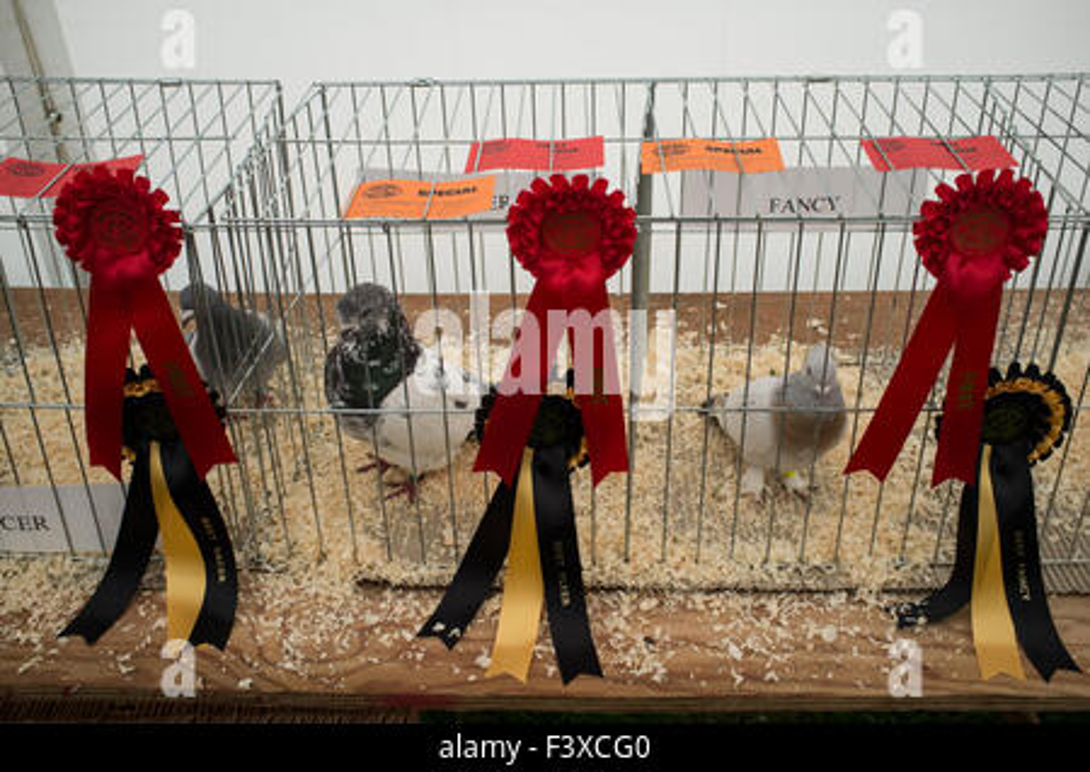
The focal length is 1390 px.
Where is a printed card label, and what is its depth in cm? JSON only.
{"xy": [802, 194], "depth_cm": 126.0}
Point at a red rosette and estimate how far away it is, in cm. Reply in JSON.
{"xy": [957, 315], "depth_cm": 105.8}
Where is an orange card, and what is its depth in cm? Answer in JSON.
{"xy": [422, 199], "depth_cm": 108.6}
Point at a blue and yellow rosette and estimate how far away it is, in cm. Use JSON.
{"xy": [1006, 531], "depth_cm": 114.8}
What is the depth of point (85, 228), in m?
1.037
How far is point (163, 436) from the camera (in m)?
1.159
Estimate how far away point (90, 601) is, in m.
1.174
